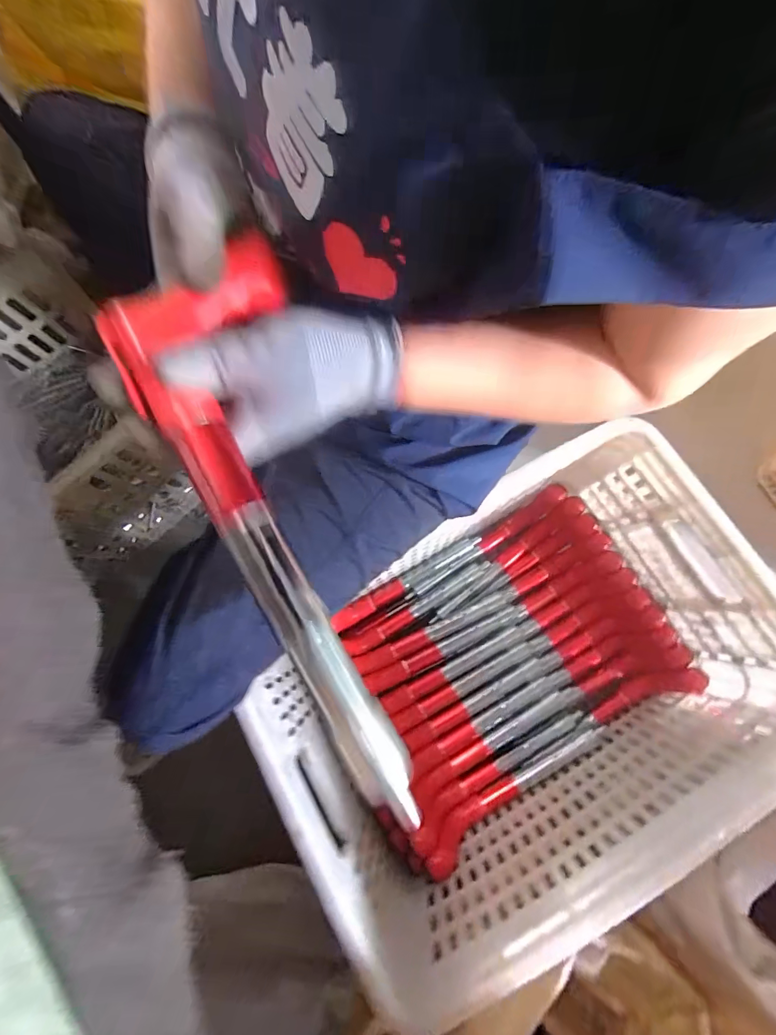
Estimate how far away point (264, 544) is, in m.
0.196
